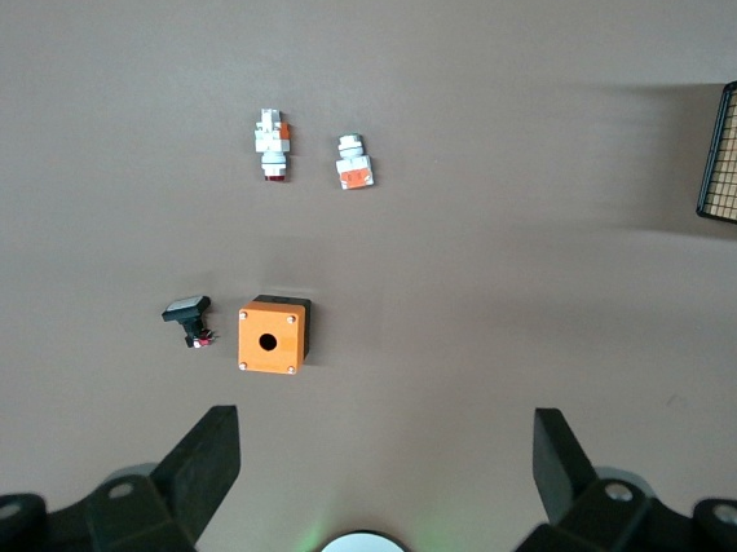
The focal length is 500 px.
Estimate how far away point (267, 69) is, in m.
0.599
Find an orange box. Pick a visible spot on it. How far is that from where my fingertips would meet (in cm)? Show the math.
Where the fingertips would meet: pixel (386, 436), depth ≈ 16.4 cm
Orange box: pixel (274, 322), depth ≈ 59.2 cm
Forward = object depth - fingertip depth = 59.2 - 16.4 = 42.8 cm
Right of the fingertips ≈ -15.9 cm
Down from the fingertips ≈ 2.7 cm
Distance = sqrt(forward^2 + right^2 + down^2) = sqrt(42.8^2 + (-15.9)^2 + 2.7^2) = 45.7 cm
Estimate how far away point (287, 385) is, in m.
0.673
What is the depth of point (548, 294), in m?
0.638
